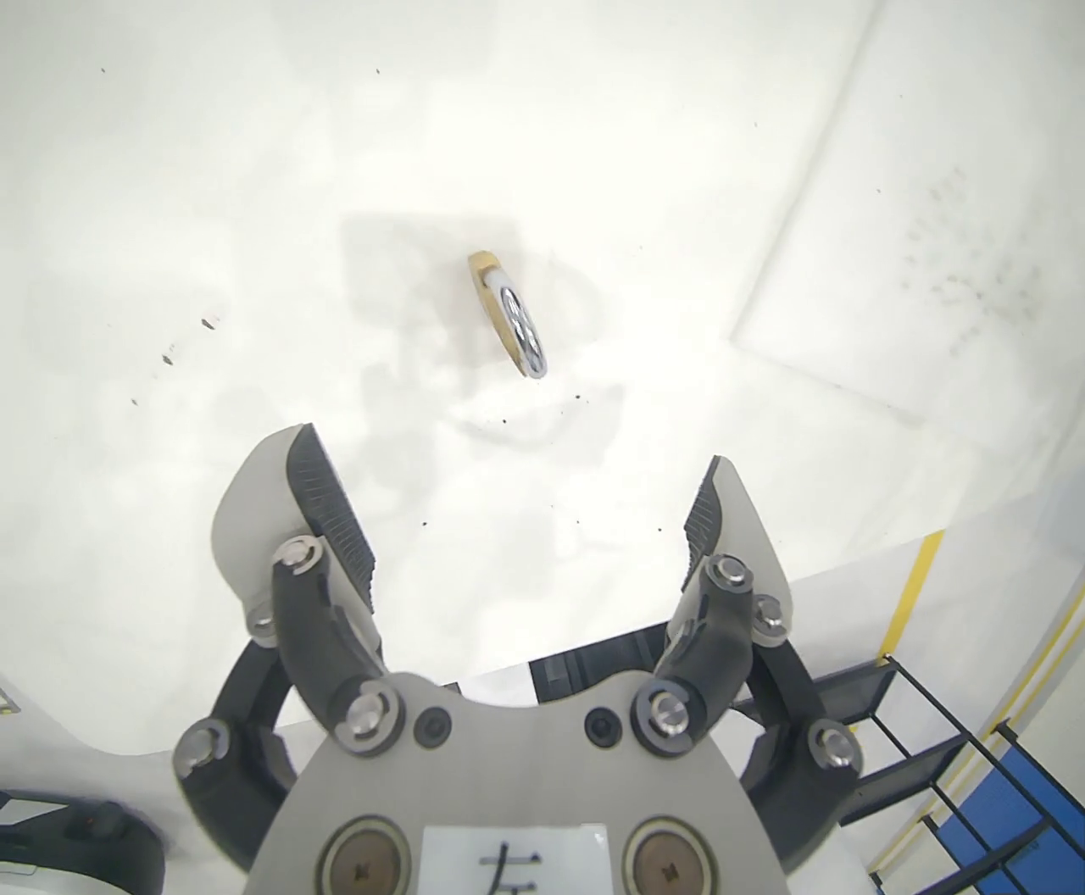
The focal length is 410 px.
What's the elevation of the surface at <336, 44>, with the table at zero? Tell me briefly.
Its height is 0.0 cm.
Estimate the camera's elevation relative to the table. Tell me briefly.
The camera is at 17.9 cm.
